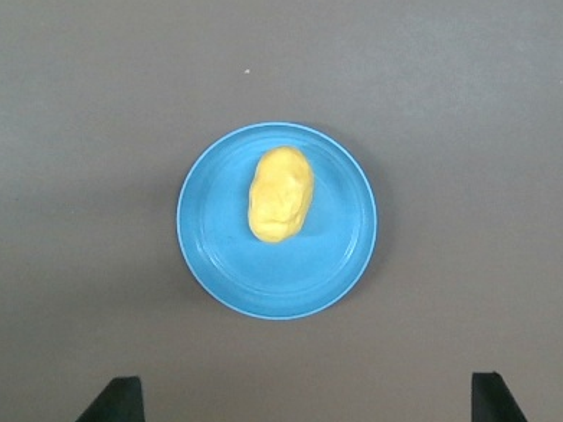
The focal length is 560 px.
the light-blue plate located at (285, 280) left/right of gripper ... Left
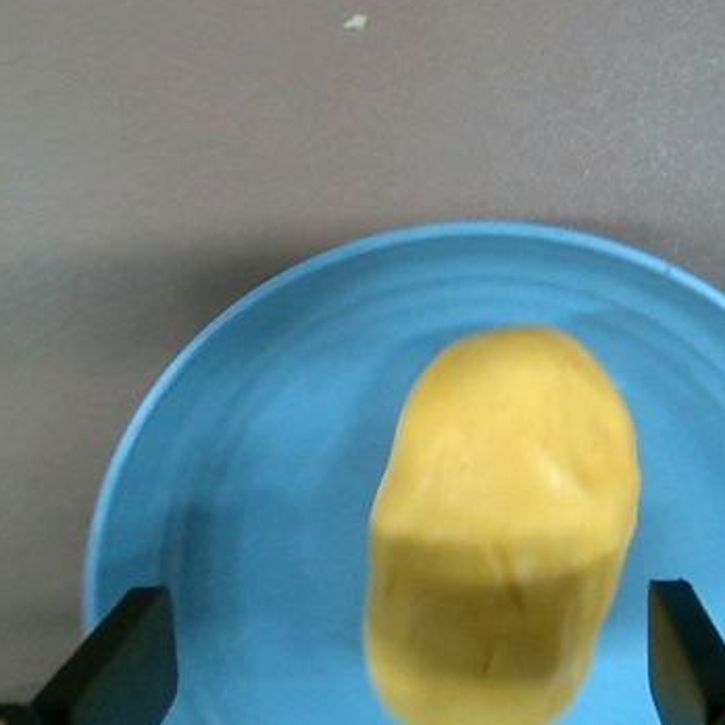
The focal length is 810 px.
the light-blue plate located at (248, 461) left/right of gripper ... Left
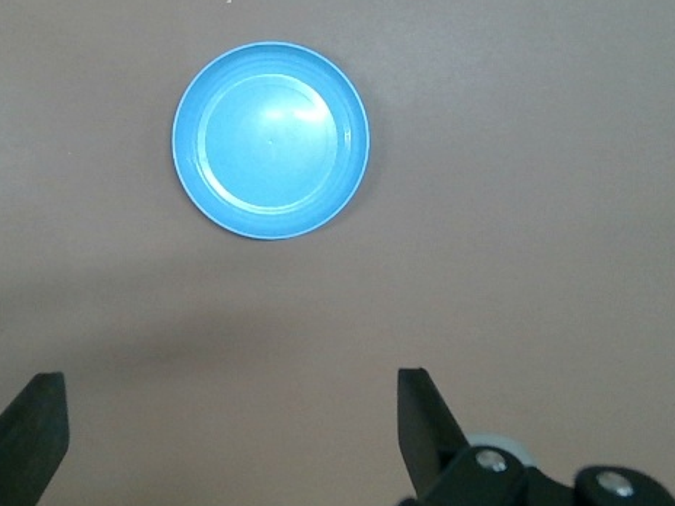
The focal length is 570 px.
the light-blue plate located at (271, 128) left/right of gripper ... Right
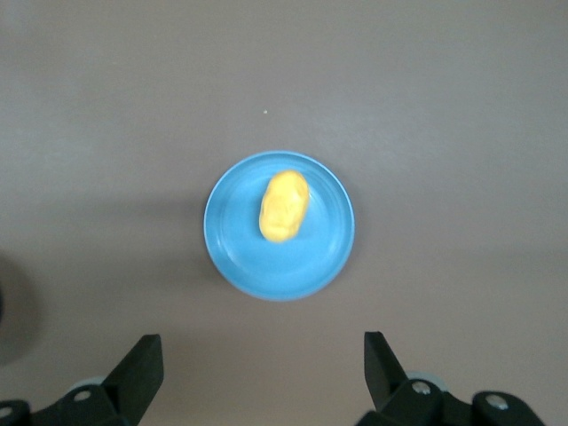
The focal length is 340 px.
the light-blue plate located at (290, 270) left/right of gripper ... Right
